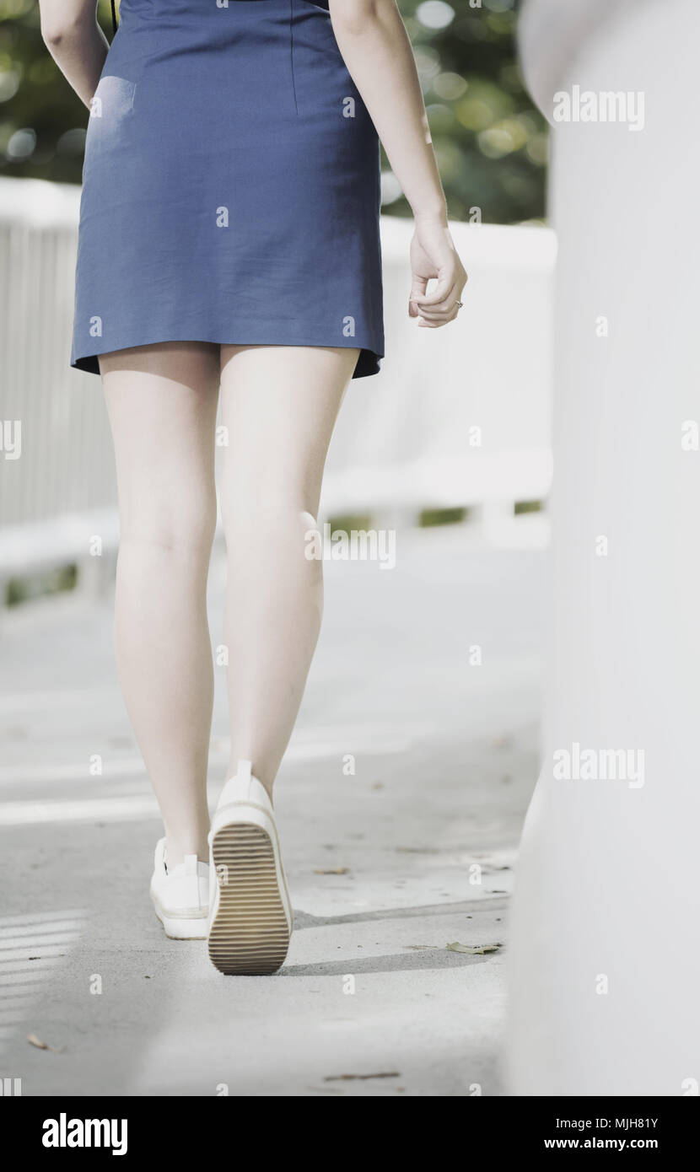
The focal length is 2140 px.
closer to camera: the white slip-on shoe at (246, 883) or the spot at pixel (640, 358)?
the spot at pixel (640, 358)
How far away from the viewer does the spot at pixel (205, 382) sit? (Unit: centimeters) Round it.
around 250 centimetres
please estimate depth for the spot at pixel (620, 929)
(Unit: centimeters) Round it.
around 198 centimetres
